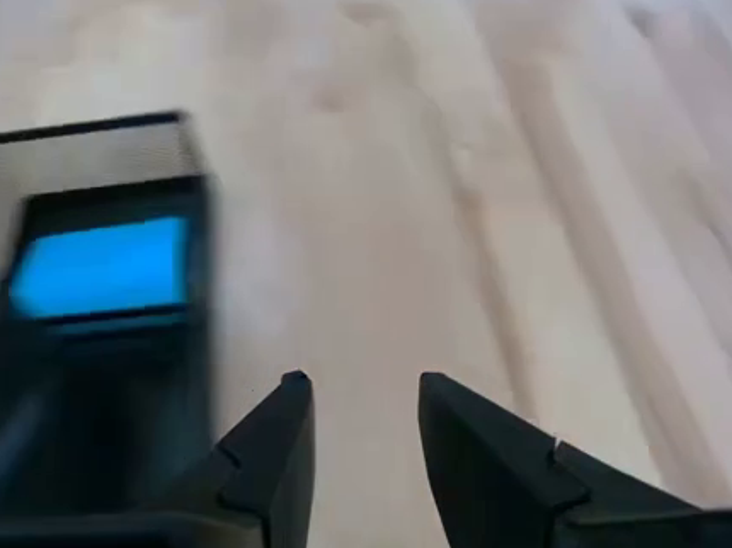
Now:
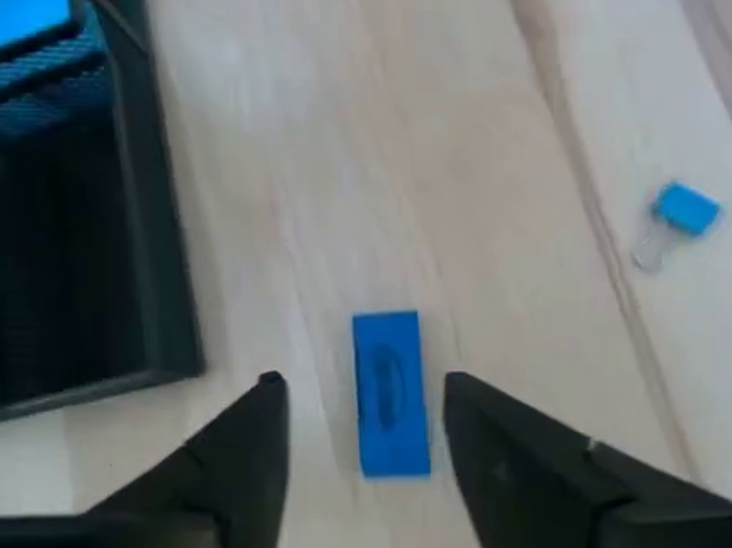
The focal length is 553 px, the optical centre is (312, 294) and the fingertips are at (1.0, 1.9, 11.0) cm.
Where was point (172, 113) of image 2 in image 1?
[218, 343]
